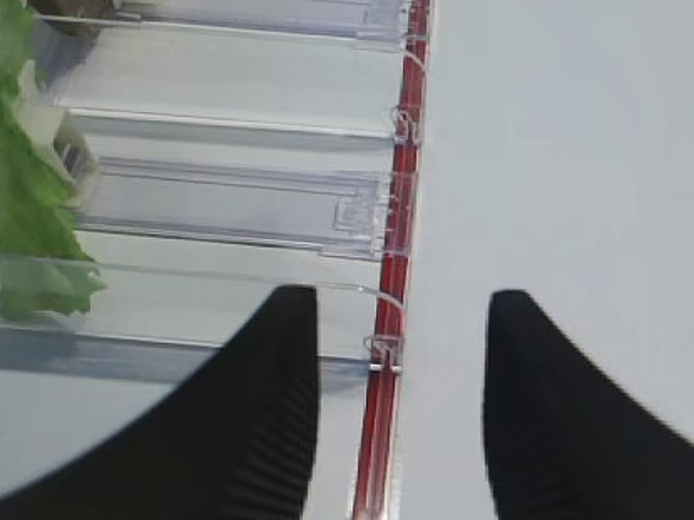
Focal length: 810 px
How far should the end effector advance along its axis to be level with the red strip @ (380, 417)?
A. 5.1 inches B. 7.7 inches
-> A. 5.1 inches
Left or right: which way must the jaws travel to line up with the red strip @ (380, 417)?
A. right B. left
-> B. left
